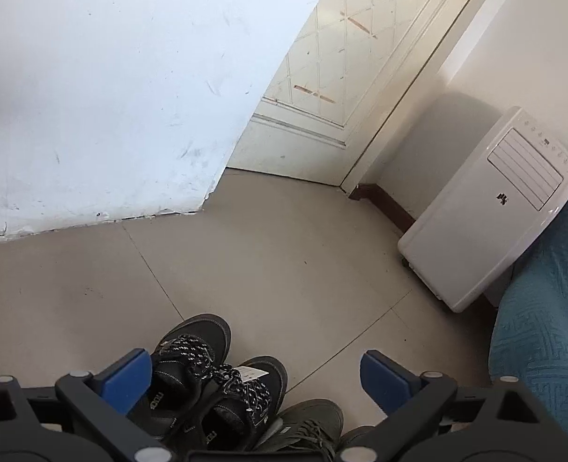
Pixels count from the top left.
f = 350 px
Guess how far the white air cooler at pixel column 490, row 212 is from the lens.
From the viewpoint of this photo, the white air cooler at pixel column 490, row 212 is 101.5 centimetres away.
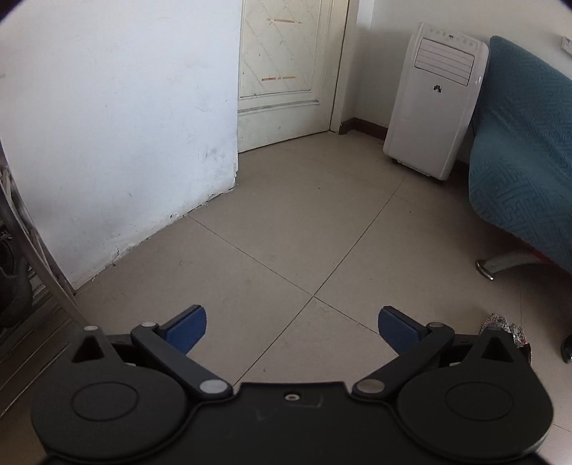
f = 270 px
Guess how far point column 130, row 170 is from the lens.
From the viewpoint of this photo, point column 130, row 170 is 54.0 centimetres away.
